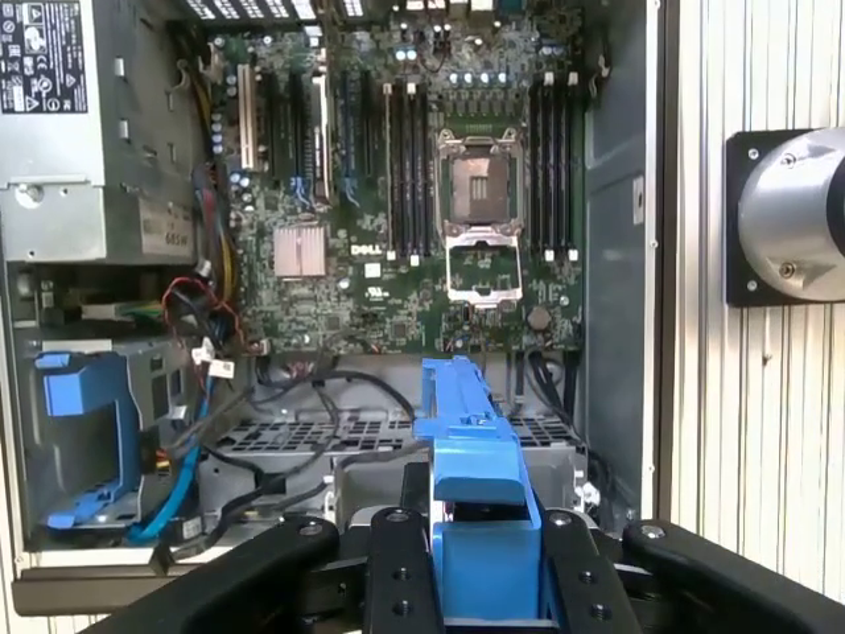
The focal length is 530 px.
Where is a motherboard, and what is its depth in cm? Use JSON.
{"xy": [398, 155], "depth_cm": 45.7}
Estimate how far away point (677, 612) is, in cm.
10.5
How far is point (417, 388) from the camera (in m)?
0.49
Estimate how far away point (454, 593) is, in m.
0.10
